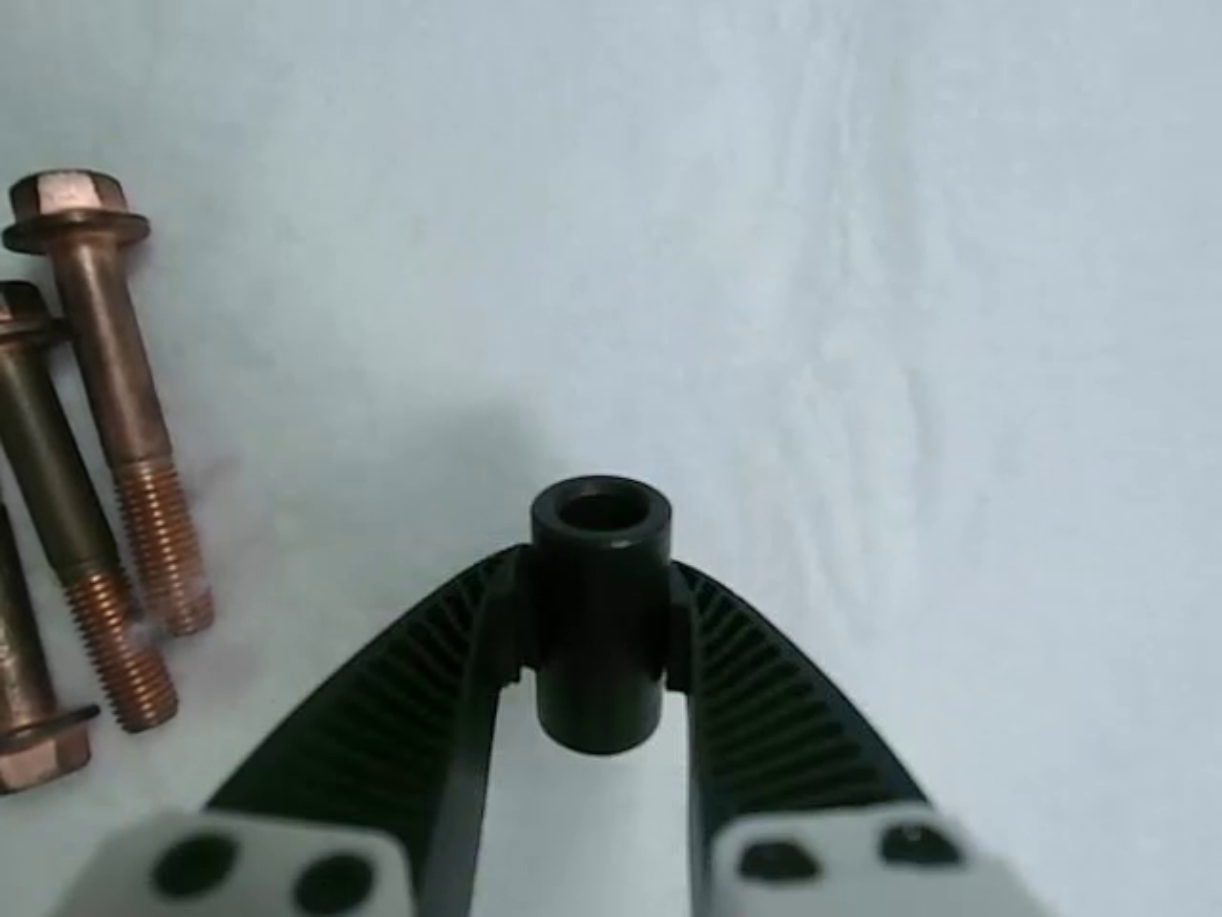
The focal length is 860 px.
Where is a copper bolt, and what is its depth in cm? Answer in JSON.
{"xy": [73, 218], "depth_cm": 13.3}
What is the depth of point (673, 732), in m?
0.15
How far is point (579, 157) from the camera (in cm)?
14.8
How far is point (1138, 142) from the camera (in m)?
0.15
